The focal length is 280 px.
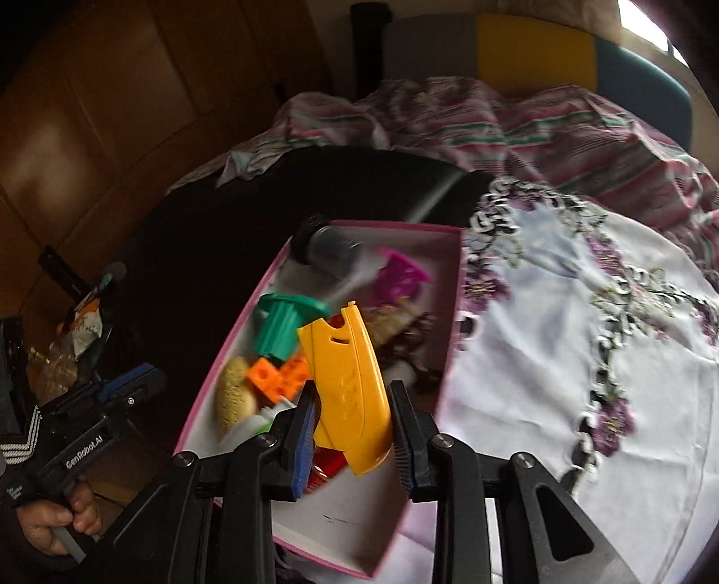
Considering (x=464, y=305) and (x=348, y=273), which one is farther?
(x=348, y=273)

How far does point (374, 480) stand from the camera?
0.549 ft

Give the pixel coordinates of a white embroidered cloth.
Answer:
(607, 360)

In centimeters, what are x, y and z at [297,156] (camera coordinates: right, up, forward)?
(-12.5, 35.0, 53.5)

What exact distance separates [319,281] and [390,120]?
1.891 feet

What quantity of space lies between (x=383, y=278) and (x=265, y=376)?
123 millimetres

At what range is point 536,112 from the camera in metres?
0.390

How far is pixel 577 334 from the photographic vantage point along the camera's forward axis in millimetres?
193

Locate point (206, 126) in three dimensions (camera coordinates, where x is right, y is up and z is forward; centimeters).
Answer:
(-57.0, 72.7, 77.9)

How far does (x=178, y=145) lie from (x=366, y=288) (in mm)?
1007

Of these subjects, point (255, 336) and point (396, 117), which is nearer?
point (255, 336)

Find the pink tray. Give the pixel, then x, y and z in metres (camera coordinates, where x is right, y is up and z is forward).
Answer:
(452,333), at (0.070, -0.014, 0.187)

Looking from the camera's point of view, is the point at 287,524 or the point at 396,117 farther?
the point at 396,117

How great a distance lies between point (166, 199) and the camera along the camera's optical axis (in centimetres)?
67.3

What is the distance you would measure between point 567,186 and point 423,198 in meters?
0.341

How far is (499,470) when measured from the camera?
6.6 centimetres

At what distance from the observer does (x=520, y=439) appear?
163 mm

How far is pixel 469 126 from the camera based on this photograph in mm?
454

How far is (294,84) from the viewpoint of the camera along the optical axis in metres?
0.949
